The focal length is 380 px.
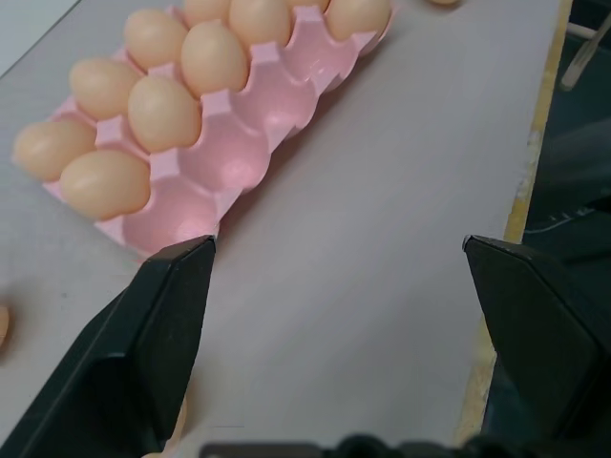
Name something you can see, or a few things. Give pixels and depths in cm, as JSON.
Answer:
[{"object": "front-row cups", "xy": [225, 156], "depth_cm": 22.4}]

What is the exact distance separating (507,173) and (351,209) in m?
0.096

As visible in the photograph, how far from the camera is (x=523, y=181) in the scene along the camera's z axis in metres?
0.219

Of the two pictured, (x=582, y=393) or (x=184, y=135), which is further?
(x=184, y=135)

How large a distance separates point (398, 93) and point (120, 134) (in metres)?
0.177

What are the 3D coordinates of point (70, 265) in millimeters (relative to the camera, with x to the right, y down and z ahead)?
(-138, 21, 217)

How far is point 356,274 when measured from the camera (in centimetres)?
20.2

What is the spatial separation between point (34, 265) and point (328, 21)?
0.783 ft

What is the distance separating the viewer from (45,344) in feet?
0.651

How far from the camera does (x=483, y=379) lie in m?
0.177

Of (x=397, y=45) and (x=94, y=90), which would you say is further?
(x=397, y=45)

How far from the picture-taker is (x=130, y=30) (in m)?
0.234

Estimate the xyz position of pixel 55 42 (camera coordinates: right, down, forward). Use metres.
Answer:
(-0.206, -0.156, 0.305)

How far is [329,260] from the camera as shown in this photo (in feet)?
0.678

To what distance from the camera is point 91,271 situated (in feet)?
0.705

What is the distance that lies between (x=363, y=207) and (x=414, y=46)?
0.456 feet

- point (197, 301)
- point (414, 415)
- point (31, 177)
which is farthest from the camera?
point (31, 177)

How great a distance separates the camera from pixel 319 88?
0.214m
